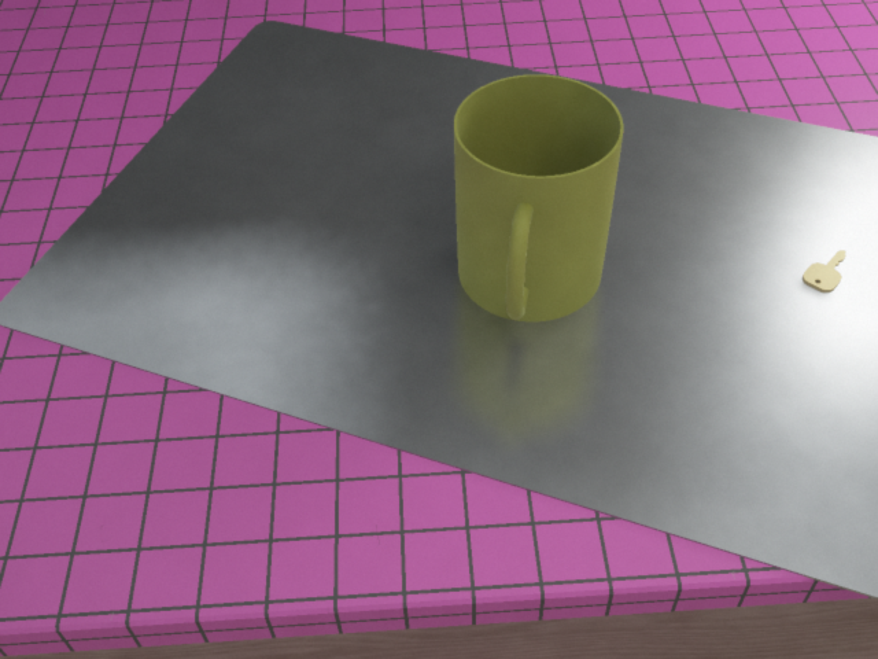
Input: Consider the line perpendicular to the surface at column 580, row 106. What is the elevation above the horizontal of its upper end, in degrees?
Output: 0 deg
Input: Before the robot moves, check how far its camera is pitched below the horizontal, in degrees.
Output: 49 deg
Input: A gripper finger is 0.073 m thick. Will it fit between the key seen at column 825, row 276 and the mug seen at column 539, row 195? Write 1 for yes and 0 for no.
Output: 1
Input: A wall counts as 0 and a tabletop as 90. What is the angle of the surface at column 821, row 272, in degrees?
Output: 90 deg
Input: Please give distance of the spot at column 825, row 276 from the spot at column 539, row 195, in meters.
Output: 0.216 m
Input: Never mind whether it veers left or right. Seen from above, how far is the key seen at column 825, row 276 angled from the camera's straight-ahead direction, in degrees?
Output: 43 deg
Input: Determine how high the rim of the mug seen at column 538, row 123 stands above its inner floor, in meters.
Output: 0.108 m
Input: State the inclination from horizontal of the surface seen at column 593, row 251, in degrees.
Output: 89 deg
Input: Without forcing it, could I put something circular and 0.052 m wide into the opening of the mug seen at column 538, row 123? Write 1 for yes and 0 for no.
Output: 1
